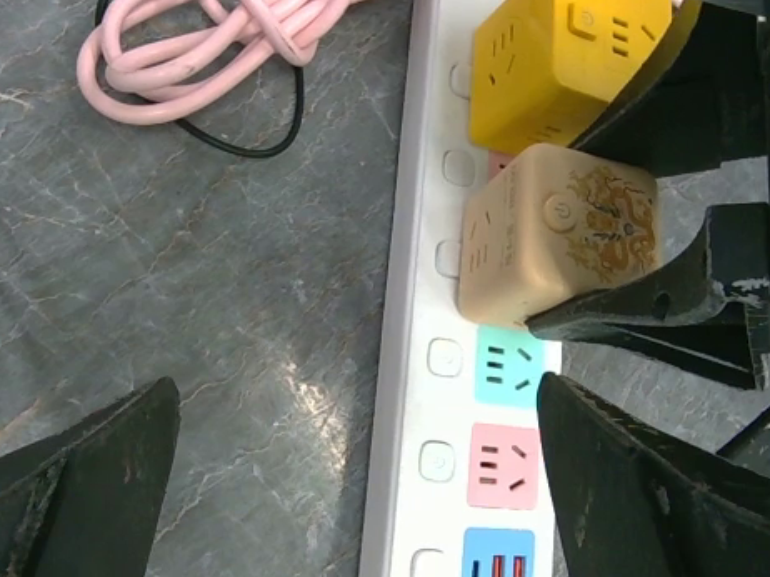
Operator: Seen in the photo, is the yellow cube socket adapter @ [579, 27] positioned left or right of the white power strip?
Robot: Right.
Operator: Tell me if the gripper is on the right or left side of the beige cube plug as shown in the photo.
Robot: Left.
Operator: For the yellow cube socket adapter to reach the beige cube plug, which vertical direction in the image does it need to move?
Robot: Down.
